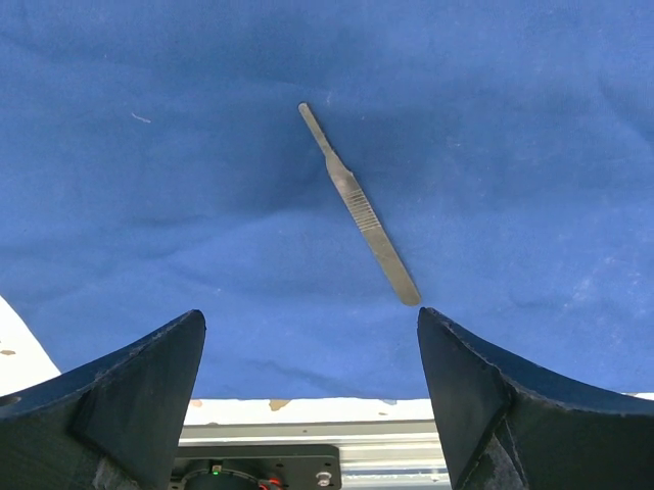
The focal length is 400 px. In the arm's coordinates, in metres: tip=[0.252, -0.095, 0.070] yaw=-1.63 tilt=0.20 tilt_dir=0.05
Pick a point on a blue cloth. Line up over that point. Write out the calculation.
Blue cloth: at (167, 189)
Going straight down, the gripper lands at: (317, 233)
Gap right in the picture ~ -0.066 m
Gap up in the picture ~ 0.023 m
Picture right, in the arm's axes = (cos(yaw), sin(yaw)) = (cos(-1.63), sin(-1.63)) = (-0.059, -0.998)
Picture up, in the arm's axes = (-sin(yaw), cos(yaw)) = (0.998, -0.059)
Move = gap right * picture right + gap up * picture up = -0.066 * (-0.059, -0.998) + 0.023 * (0.998, -0.059) = (0.027, 0.065) m
New position = tip + move = (0.252, -0.095) + (0.027, 0.065) = (0.279, -0.030) m
Distance to move = sqrt(0.027**2 + 0.065**2) = 0.070 m
Lined up to begin with (within 0.02 m)? 0.070 >= 0.02, so no
